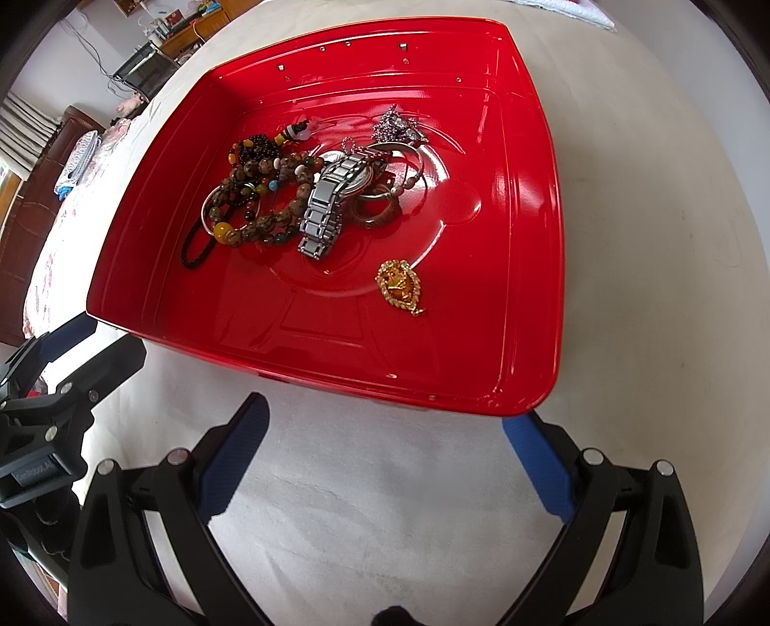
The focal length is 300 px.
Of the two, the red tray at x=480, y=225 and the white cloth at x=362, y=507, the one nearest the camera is the white cloth.
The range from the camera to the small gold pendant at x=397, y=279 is 14.6 centimetres.
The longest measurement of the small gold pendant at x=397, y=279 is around 3.0 centimetres.
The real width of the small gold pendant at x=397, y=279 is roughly 2.0 centimetres.
